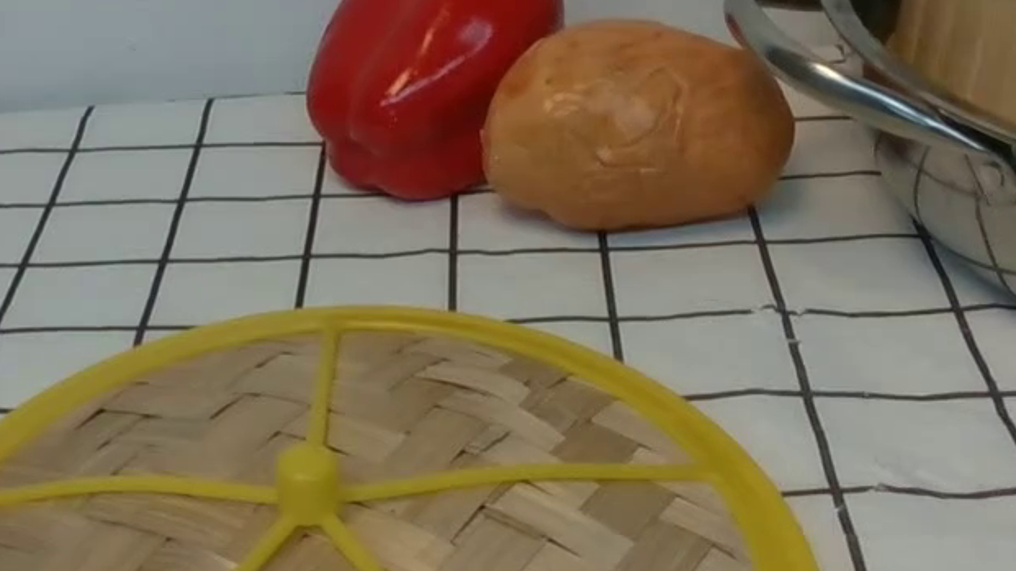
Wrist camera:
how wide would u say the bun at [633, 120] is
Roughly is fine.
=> approx. 61 millimetres
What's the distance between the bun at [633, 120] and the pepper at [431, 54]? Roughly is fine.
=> approx. 69 millimetres
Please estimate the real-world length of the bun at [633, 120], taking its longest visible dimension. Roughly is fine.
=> approx. 91 millimetres
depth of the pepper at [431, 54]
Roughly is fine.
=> approx. 452 millimetres
